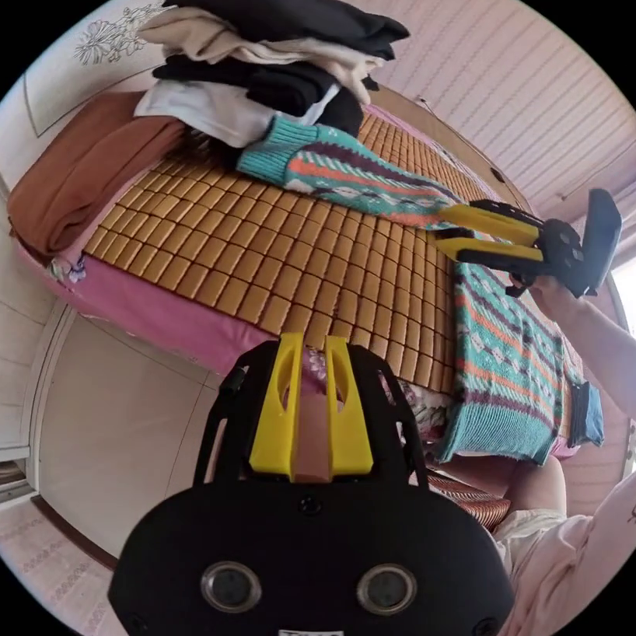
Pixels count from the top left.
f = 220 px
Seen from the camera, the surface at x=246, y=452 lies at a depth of 6 cm.
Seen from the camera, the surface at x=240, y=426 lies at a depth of 7 cm.
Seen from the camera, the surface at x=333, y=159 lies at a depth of 34 cm.
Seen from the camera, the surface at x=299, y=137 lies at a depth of 25 cm.
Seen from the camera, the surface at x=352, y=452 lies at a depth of 6 cm.
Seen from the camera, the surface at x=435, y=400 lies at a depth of 28 cm.
